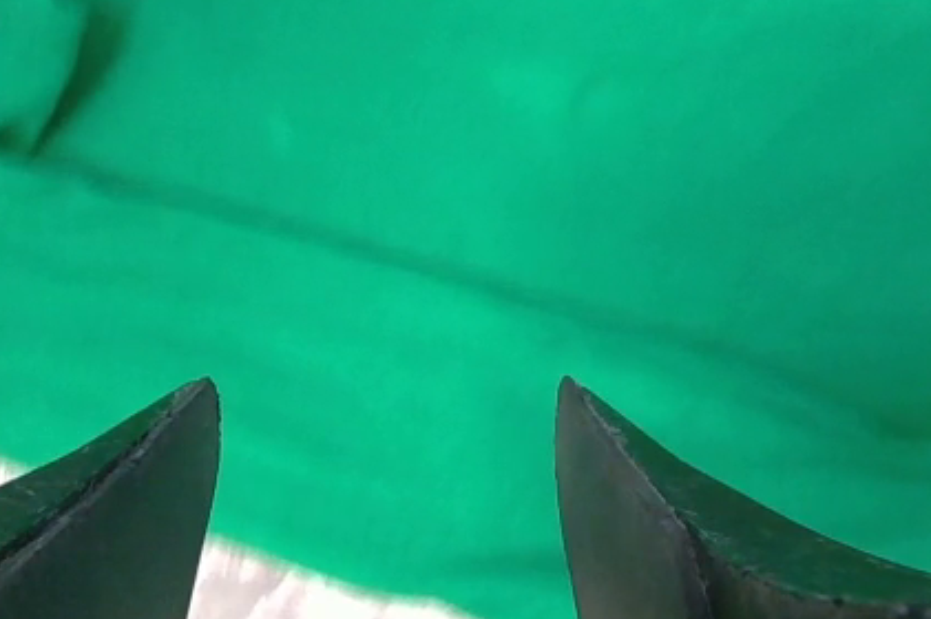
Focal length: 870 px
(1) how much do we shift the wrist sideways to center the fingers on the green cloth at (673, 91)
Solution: 0.081 metres right.
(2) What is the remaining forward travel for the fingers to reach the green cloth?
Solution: 0.130 metres.
